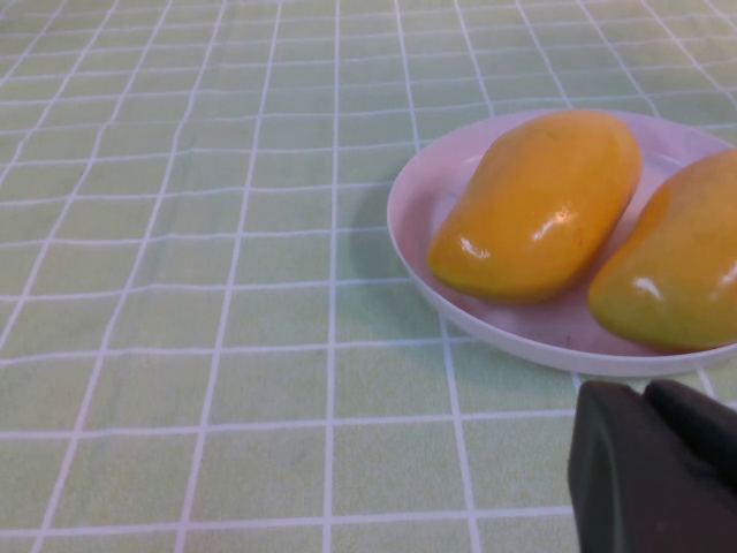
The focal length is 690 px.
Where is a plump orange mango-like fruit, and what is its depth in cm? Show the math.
Location: (548, 192)
Edges: (478, 168), (601, 245)
Apparent size = √((601 − 478)² + (245 − 168)²) = 145 px
Physical size ≈ 6.3 cm
Depth = focal length × physical size ÷ apparent size = 690 × 6.3 ÷ 145 = 30.0 cm
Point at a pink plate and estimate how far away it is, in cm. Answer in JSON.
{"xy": [556, 333], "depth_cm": 29.1}
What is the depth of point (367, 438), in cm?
26.1
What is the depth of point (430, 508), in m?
0.239
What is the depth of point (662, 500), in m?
0.076
